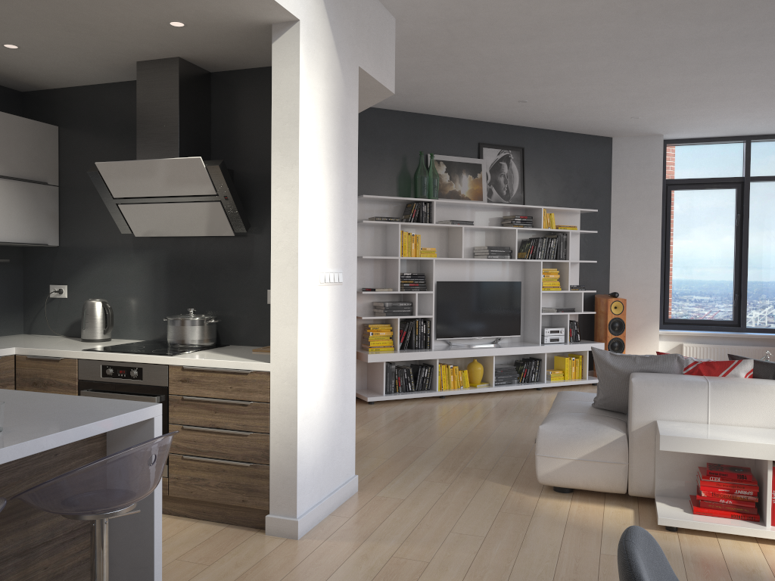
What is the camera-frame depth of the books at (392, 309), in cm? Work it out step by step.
Edge pixels: (373, 308), (412, 308)
Physical span across the view: about 40.7 cm
Span in pixels = 412 - 373 = 39 px
Focal length: about 670 px
Distance = focal length * physical span / span in pixels = 670 * 40.7 / 39 = 699.2 cm
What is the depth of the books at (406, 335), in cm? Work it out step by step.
Edge pixels: (407, 320), (405, 349)
Physical span across the view: about 30.4 cm
Span in pixels = sqrt((407 - 405)^2 + (349 - 320)^2) = 29 px
Distance = focal length * physical span / span in pixels = 670 * 30.4 / 29 = 702.3 cm
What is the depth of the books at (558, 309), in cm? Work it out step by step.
Edge pixels: (541, 309), (575, 309)
Physical span across the view: about 39.3 cm
Span in pixels = 575 - 541 = 34 px
Distance = focal length * physical span / span in pixels = 670 * 39.3 / 34 = 774.4 cm
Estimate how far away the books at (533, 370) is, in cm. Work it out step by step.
Edge pixels: (535, 358), (533, 382)
Physical span across the view: about 27.5 cm
Span in pixels = sqrt((535 - 533)^2 + (382 - 358)^2) = 24 px
Distance = focal length * physical span / span in pixels = 670 * 27.5 / 24 = 767.7 cm
